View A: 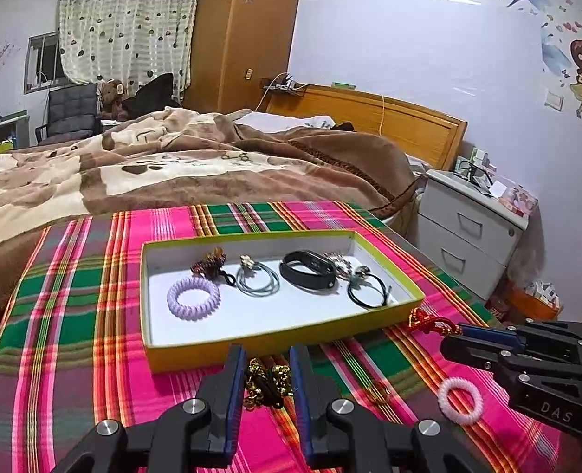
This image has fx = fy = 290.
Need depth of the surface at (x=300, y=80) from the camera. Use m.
1.935
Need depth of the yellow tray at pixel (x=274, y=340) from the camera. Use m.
0.211
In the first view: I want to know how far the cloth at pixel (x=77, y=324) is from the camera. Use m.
0.198
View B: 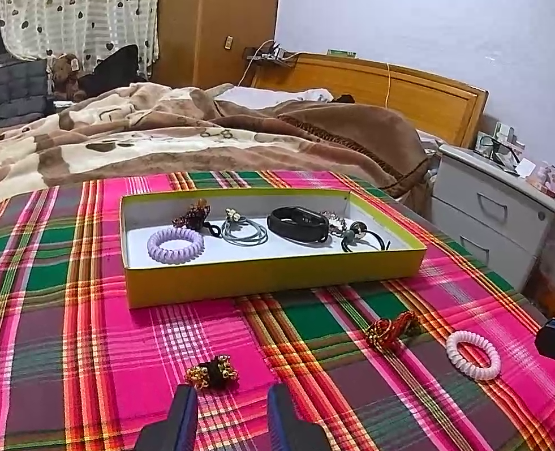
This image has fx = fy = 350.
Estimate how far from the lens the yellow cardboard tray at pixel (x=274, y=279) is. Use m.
0.266
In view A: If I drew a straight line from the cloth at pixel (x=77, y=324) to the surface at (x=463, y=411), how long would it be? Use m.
0.367
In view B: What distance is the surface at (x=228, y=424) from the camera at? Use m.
0.158
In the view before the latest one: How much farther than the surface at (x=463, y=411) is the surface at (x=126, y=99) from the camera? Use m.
1.689
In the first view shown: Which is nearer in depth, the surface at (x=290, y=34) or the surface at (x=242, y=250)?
surface at (x=242, y=250)
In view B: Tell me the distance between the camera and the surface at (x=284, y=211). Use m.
0.397
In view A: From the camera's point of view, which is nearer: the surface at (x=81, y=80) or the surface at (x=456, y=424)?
surface at (x=456, y=424)
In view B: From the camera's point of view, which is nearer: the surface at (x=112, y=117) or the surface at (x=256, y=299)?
surface at (x=256, y=299)
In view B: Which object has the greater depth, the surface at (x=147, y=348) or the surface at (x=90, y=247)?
surface at (x=90, y=247)
